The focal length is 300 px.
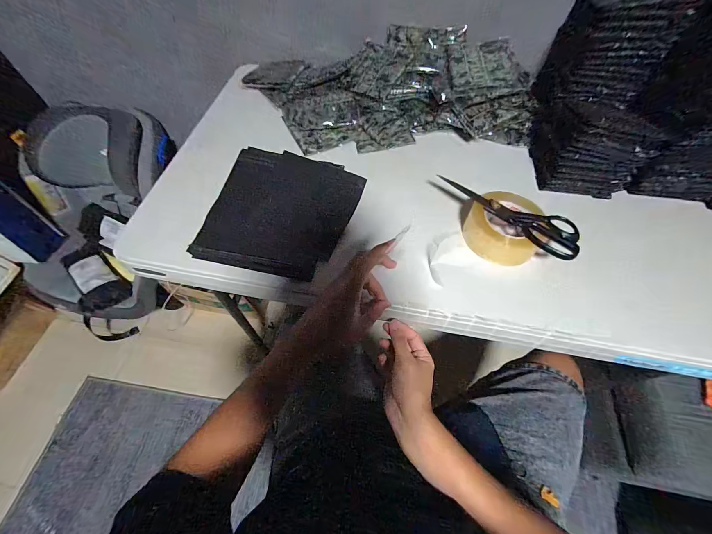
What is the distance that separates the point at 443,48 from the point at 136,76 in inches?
32.54

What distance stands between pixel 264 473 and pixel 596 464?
3.303 ft

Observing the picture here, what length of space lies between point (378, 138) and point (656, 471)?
3.442 feet

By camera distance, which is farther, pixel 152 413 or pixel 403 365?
pixel 152 413

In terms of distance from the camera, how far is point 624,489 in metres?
0.836

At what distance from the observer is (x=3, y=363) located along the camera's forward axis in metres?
1.059

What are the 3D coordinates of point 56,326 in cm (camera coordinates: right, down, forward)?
(-118.0, 23.3, 117.8)

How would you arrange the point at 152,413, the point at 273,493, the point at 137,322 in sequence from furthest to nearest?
the point at 137,322 > the point at 152,413 > the point at 273,493

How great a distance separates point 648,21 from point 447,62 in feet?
1.034

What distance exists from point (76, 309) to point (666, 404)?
1699 millimetres

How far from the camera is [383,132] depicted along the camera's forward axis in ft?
2.053

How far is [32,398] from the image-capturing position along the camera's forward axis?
1.223 metres

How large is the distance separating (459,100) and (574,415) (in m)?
0.639

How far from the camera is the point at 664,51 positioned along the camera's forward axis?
1.665 feet

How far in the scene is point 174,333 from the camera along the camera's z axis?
120.7 cm

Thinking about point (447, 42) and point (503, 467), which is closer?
point (503, 467)

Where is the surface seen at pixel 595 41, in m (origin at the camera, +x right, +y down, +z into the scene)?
(0.422, -0.398, 0.528)

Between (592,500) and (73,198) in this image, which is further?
(73,198)

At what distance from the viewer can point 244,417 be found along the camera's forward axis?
15.31 inches

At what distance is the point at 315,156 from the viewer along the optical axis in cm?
60.4

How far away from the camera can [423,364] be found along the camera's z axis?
1.424ft

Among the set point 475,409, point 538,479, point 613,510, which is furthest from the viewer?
point 613,510

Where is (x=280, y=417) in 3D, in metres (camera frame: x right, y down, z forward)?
(-0.105, 0.207, 0.412)
